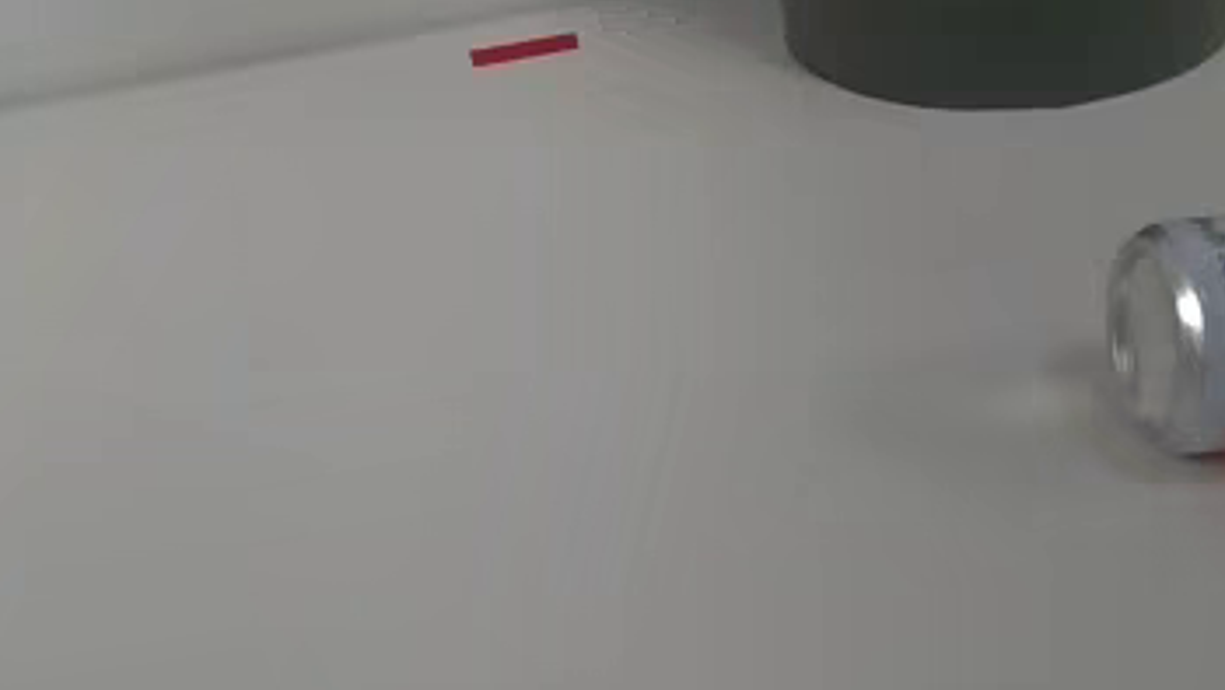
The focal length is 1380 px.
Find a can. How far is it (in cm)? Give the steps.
Location: (1198, 341)
Edge pixels: (1181, 218), (1181, 457)
Apparent size = 457 - 218 = 239 px
Real size ≈ 5.3 cm
Depth = focal length × real size / apparent size = 1380 × 5.3 / 239 = 30.6 cm
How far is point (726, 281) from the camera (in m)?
0.41
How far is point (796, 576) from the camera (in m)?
0.31
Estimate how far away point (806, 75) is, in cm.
51.6
